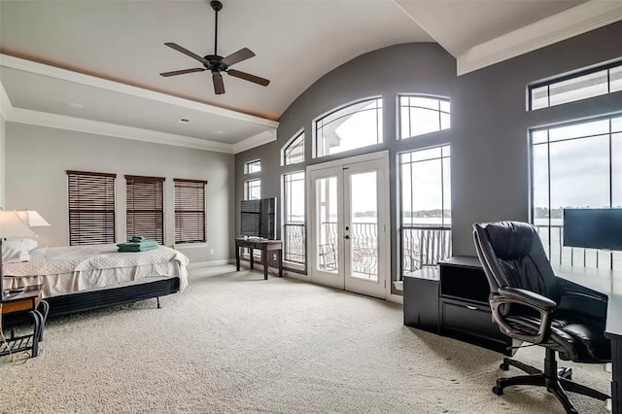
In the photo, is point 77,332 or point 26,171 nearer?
point 77,332

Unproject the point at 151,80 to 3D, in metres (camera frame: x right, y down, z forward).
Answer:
(-2.37, -1.88, 4.54)

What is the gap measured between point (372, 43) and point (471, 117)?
182 cm

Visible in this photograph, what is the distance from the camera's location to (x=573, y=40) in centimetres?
277

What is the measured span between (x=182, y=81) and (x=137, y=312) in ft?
11.0

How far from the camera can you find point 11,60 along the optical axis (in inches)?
142

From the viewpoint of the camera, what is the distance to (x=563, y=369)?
89.3 inches

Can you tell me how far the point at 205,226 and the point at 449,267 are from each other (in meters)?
5.69

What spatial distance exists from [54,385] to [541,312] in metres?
3.32

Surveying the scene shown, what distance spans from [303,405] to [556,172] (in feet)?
10.2

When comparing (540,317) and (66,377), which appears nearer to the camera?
(540,317)

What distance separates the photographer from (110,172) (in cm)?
600

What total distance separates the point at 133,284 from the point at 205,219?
3.47 m

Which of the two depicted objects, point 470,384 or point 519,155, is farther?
point 519,155

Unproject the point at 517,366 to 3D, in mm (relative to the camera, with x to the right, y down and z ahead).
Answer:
(1503, 1164, 2230)

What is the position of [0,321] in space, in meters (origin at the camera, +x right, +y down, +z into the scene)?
(-2.62, 0.96, 2.59)

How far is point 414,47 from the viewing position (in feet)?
13.1

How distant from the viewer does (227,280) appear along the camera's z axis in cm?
564

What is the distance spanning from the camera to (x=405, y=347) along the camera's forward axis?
2816 mm

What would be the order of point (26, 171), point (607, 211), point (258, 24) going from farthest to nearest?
point (26, 171) → point (258, 24) → point (607, 211)

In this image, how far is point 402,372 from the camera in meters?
2.37

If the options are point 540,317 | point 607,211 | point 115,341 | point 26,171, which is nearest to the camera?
point 540,317

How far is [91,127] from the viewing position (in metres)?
5.77
